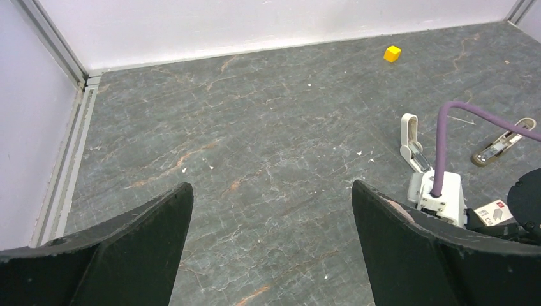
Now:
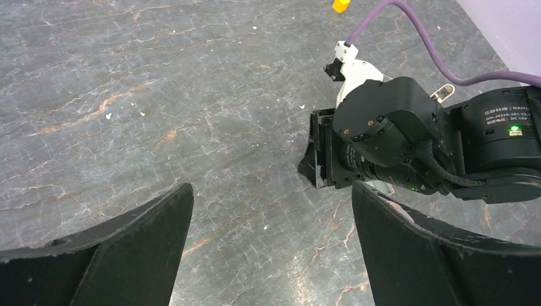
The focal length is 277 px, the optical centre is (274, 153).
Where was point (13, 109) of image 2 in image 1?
[116, 168]
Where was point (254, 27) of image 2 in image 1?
[309, 85]
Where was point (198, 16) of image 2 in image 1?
[259, 81]
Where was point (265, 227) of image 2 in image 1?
[325, 277]
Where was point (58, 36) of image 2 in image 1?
[151, 109]
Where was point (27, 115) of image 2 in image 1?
[125, 172]
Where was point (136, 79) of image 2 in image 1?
[207, 138]
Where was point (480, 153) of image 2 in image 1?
moved
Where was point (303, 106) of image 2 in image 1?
[360, 153]
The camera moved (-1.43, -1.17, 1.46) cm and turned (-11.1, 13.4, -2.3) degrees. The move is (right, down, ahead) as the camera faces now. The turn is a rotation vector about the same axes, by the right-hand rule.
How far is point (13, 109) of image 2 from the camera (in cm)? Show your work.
Same point in image 1: (116, 168)
Lens distortion: small
Corrected for the turn = (116, 168) rotated by (11.1, -13.4, 2.3) degrees = (13, 102)
Parallax in y = 102 − 109 = -7 px, too small to triangulate
Estimated depth ≈ 38.6 cm
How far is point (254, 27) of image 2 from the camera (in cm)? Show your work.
Same point in image 1: (309, 85)
Lens distortion: small
Corrected for the turn = (309, 85) rotated by (11.1, -13.4, 2.3) degrees = (248, 25)
Parallax in x = 248 − 254 = -6 px, too small to triangulate
Estimated depth ≈ 55.9 cm
